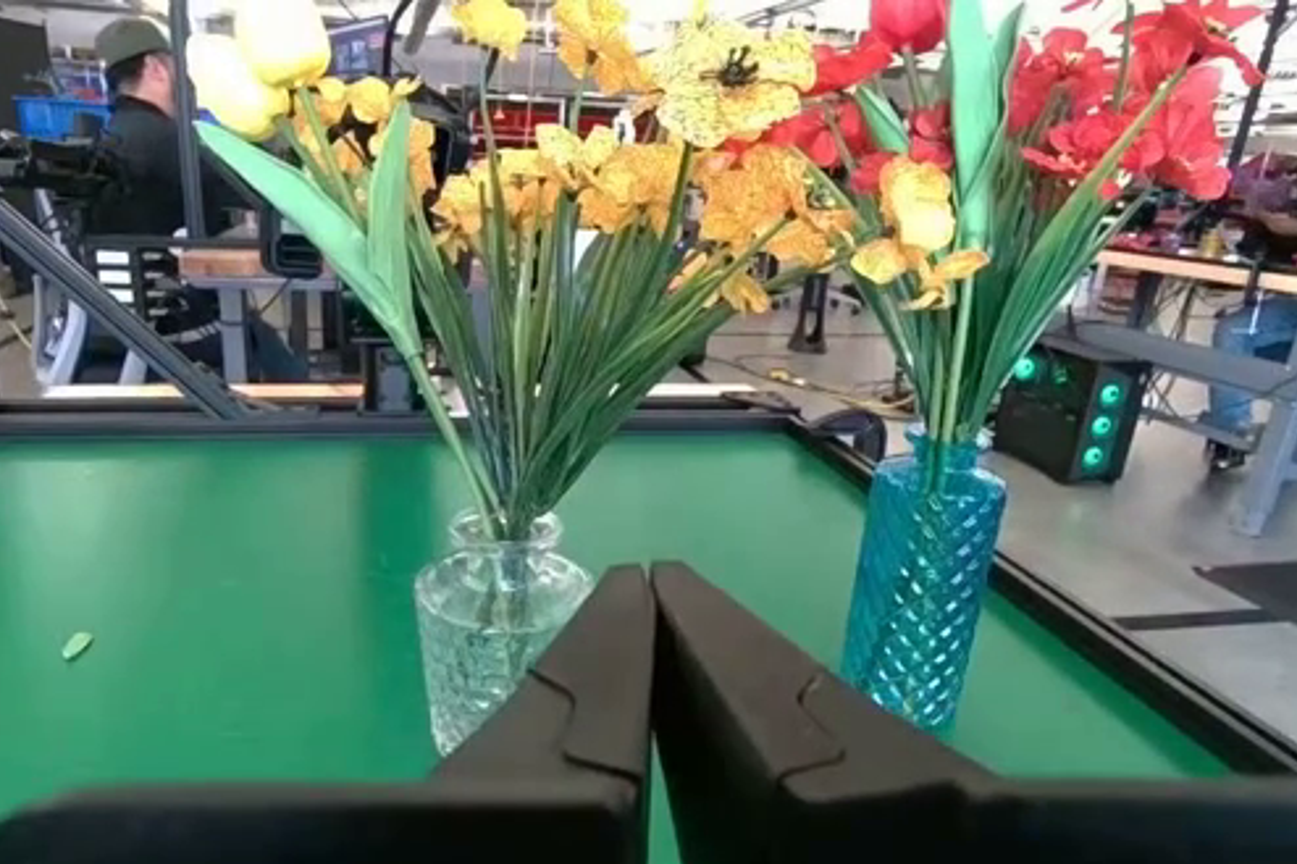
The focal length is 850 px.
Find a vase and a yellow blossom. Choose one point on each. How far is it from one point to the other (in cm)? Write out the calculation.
Vase: at (938, 497), depth ≈ 35.1 cm
Yellow blossom: at (728, 74), depth ≈ 19.9 cm
Gap in the image plane ≈ 15.8 cm
Depth gap = 35.1 - 19.9 = 15.2 cm
Straight-line distance = √(gap in the image plane² + depth gap²) = √(15.8² + 15.2²) = 21.9 cm
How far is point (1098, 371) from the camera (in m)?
3.12
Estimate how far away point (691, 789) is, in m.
0.08
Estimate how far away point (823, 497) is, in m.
0.66
